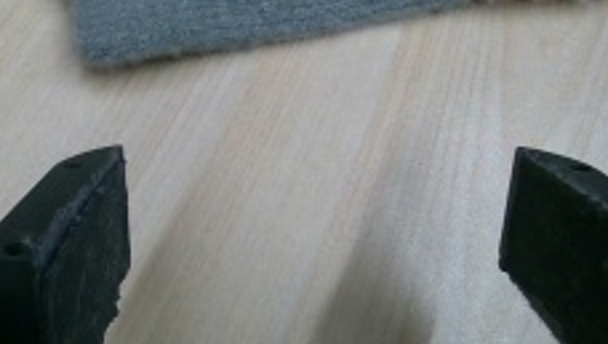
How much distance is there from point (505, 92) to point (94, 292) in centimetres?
11.4

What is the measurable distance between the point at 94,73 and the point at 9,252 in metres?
0.077

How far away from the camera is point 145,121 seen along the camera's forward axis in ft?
0.422

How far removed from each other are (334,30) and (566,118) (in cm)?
6.3

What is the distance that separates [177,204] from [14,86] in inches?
1.82

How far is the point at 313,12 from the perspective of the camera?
138 mm

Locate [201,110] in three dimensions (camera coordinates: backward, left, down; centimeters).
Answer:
(-13.2, 2.4, -1.4)

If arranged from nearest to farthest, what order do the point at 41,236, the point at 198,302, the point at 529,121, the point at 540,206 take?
the point at 41,236
the point at 540,206
the point at 198,302
the point at 529,121

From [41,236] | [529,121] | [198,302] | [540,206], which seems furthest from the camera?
[529,121]

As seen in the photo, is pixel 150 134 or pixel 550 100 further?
pixel 550 100

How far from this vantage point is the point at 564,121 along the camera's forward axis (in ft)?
0.490

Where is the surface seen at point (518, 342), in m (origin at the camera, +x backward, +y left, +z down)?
(-0.125, -0.045, 0.036)

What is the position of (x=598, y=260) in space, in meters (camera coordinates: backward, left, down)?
(-0.077, -0.038, 0.011)

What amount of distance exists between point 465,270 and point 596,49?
0.077 meters

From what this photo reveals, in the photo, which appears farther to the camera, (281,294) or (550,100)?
(550,100)

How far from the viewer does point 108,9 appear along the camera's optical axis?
127 millimetres

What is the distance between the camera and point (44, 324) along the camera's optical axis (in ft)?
0.205

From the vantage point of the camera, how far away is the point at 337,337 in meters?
0.119

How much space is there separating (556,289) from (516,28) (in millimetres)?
95

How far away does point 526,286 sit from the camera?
92 millimetres

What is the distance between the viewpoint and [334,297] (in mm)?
122

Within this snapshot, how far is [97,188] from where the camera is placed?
0.256ft

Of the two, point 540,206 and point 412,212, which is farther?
point 412,212
